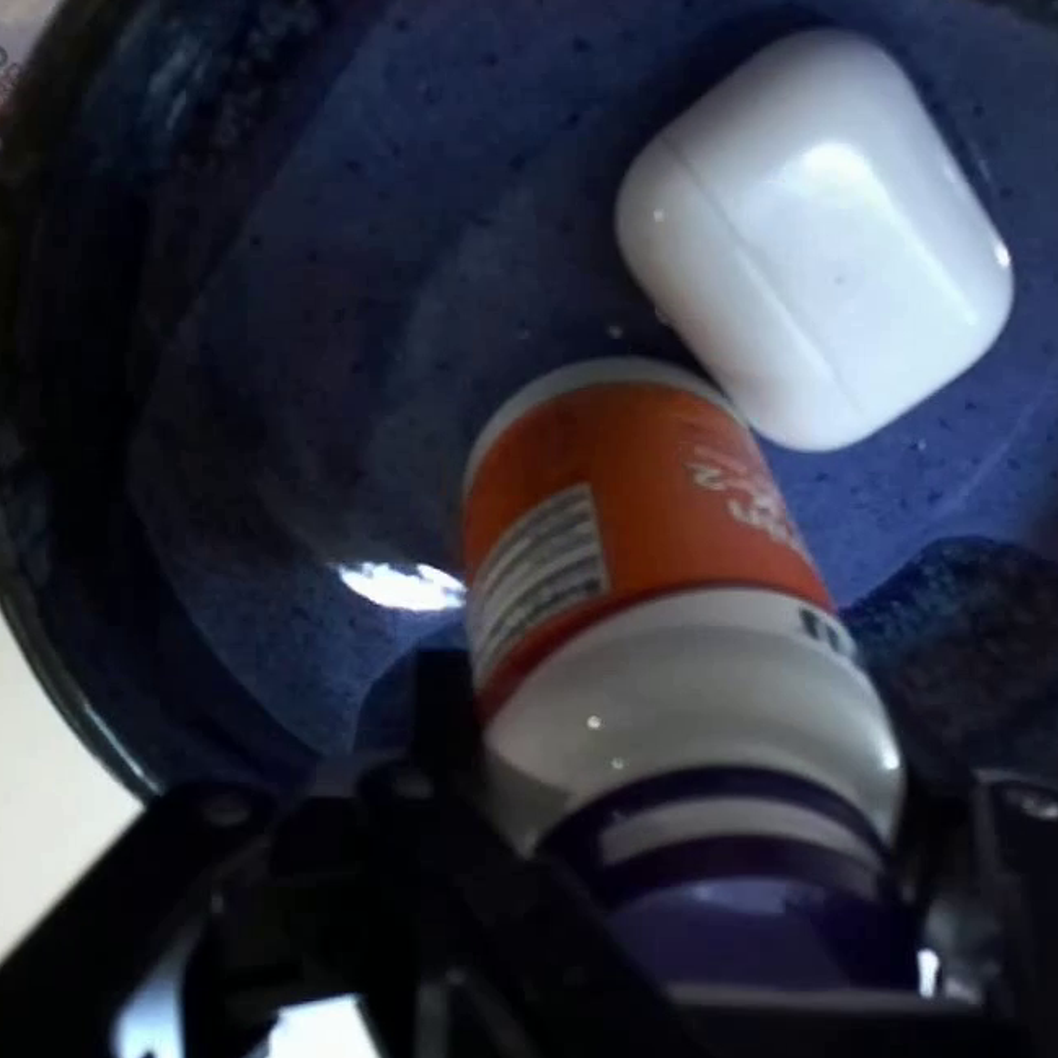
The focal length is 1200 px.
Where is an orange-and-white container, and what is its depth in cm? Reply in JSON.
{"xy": [692, 678], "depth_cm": 13.9}
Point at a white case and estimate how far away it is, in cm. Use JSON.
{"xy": [820, 243], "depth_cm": 17.3}
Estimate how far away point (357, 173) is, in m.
0.17
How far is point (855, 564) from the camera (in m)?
0.22
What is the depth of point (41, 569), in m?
0.16
